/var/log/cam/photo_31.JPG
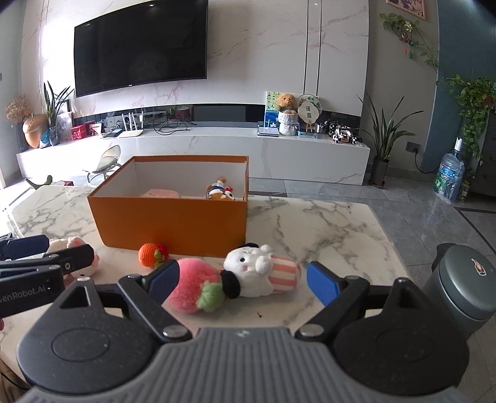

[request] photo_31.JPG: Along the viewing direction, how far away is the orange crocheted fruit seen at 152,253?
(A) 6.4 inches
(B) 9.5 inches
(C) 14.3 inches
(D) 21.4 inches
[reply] C
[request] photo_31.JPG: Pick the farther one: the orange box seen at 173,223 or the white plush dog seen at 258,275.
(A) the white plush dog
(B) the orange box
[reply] B
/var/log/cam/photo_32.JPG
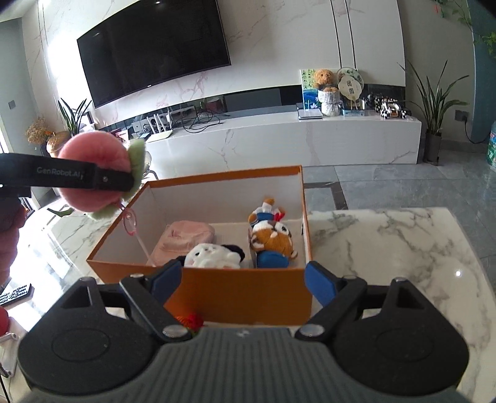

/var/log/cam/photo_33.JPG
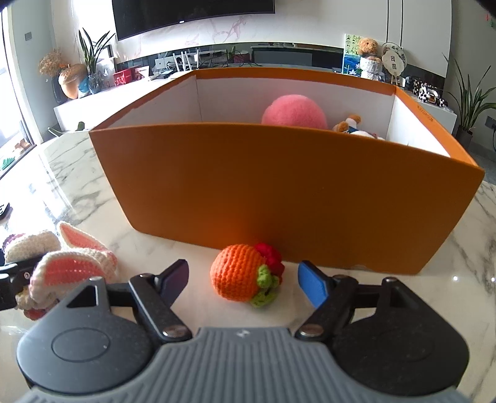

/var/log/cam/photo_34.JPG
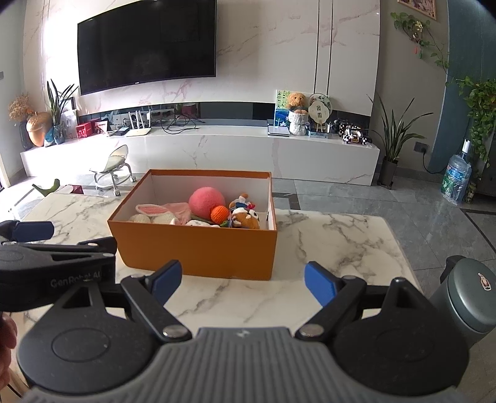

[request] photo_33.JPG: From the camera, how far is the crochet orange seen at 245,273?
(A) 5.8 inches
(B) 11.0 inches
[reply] A
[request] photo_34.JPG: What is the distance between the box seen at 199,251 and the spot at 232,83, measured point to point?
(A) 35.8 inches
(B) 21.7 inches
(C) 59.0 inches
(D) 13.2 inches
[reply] C
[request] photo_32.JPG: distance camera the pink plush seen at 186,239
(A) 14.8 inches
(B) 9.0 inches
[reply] A
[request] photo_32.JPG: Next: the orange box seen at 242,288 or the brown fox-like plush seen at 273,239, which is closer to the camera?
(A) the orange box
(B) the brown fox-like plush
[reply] A
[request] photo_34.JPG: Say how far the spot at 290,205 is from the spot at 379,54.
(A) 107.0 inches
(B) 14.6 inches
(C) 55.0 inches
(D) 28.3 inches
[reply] C
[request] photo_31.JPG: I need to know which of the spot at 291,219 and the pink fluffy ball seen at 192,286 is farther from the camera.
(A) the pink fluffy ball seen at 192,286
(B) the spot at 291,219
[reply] B
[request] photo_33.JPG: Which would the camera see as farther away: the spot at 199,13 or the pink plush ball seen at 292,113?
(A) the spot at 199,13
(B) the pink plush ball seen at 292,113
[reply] A
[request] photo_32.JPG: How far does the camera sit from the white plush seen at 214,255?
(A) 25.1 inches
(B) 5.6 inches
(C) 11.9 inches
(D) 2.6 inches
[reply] C
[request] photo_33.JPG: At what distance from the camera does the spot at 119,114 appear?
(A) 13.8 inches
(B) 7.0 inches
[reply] B
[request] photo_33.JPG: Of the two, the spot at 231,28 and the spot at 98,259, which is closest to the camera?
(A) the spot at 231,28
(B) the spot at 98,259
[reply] B
